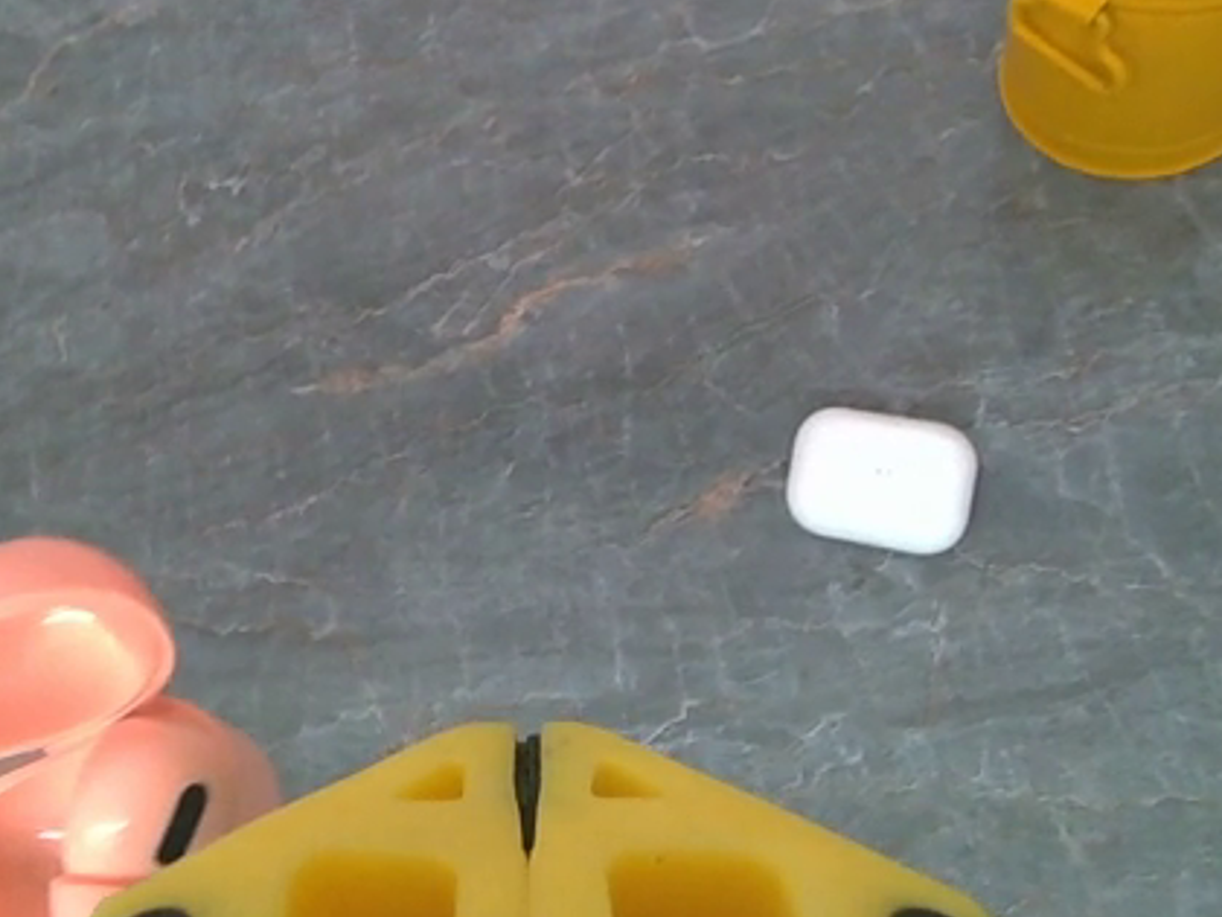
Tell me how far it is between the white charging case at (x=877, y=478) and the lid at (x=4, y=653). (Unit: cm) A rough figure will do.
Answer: 31
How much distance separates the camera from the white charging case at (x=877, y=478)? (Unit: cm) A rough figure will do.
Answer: 38
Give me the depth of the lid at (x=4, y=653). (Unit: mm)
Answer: 108
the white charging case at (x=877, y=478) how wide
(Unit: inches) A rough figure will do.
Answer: 2
